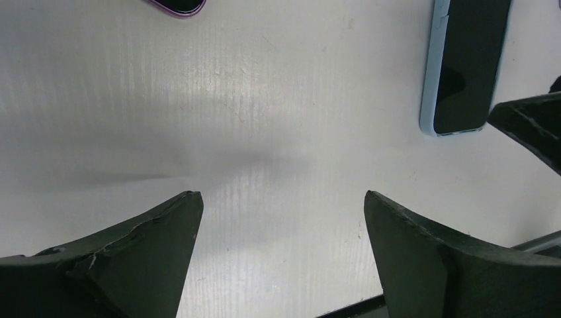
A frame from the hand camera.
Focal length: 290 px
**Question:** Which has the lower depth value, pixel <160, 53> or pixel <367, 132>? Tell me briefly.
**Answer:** Should be pixel <160, 53>.

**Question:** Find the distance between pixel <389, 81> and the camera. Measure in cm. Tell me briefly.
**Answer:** 20.9 cm.

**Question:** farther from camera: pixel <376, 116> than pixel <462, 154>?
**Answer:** no

